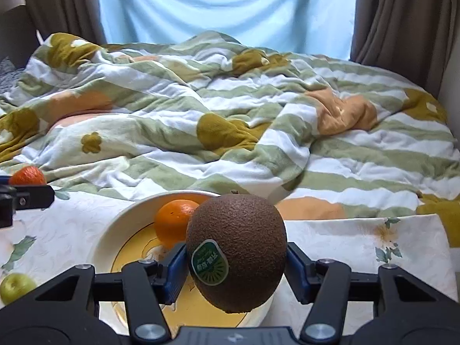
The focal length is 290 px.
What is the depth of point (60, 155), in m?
0.692
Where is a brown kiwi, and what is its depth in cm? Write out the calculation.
Location: (235, 234)
Edge pixels: (188, 253), (285, 253)
Size in pixels = 285 - 188 = 97 px
Real size ~ 4.2 cm
Distance = focal length * real size / size in pixels = 290 * 4.2 / 97 = 12.6 cm
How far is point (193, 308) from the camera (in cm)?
26.9
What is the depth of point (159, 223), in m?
0.292
